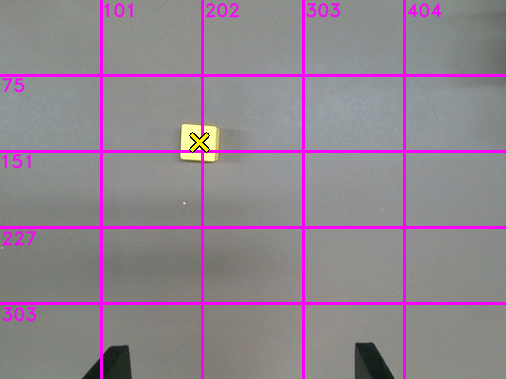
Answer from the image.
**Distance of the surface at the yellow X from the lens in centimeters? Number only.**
54.3

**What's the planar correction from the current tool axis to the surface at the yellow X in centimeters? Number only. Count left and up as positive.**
8.4, 11.4

